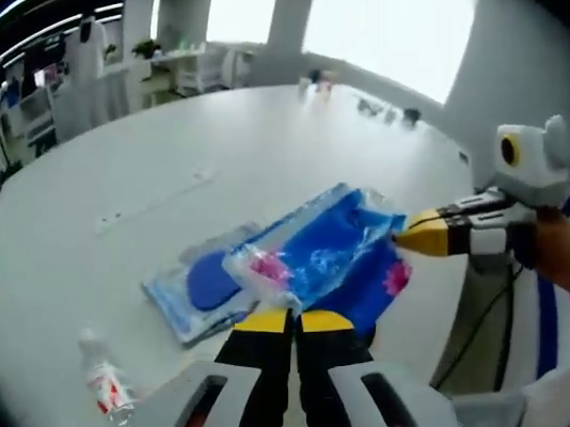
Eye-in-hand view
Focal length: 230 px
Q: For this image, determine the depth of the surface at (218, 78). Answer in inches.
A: 95.1 inches
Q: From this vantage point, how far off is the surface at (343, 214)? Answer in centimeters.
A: 17.7 centimeters
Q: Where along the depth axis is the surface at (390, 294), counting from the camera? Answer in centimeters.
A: 15.0 centimeters
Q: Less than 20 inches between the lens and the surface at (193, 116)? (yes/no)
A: No
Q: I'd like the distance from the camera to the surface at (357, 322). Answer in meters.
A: 0.135 meters
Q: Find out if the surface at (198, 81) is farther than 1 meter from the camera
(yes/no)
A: Yes
